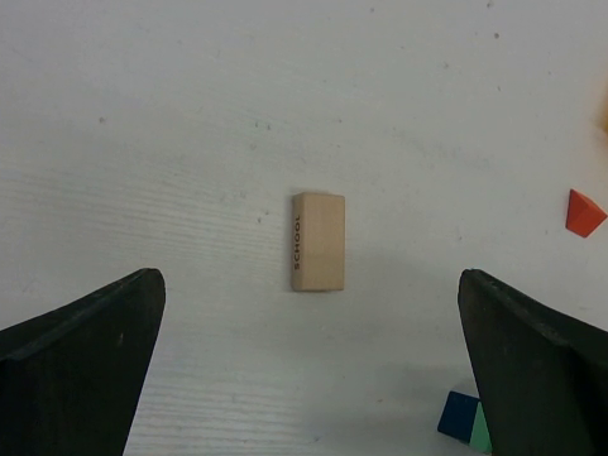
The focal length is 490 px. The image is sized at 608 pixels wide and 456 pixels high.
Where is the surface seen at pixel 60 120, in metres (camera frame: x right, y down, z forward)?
(-0.124, -0.055, 0.256)

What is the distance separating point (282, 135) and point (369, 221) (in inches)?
3.24

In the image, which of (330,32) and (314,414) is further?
(330,32)

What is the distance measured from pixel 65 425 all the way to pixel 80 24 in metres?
0.232

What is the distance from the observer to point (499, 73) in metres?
0.407

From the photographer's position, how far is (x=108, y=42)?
270 mm

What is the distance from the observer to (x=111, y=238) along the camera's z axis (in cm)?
26.1

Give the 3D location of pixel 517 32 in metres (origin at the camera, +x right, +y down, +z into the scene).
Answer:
(0.189, -0.174, 0.422)

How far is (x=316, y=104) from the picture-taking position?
1.062 ft

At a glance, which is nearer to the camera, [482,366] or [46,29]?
[482,366]

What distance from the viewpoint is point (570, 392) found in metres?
0.079

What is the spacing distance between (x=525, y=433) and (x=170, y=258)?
21.3 centimetres

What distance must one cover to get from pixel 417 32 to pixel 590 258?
0.264 metres

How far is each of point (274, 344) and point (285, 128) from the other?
0.133 meters

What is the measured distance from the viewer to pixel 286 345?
11.75 inches

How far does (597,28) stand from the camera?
47.9cm

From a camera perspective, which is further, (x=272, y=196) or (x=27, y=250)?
(x=272, y=196)

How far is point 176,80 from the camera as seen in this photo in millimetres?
284

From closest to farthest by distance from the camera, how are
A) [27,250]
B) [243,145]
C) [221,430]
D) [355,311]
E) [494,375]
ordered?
[494,375]
[27,250]
[221,430]
[243,145]
[355,311]

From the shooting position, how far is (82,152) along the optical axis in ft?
0.850

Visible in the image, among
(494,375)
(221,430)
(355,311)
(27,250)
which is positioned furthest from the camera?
(355,311)

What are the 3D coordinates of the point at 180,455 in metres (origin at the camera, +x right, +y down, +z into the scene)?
(-0.066, 0.121, 0.266)

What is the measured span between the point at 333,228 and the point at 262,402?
0.111m
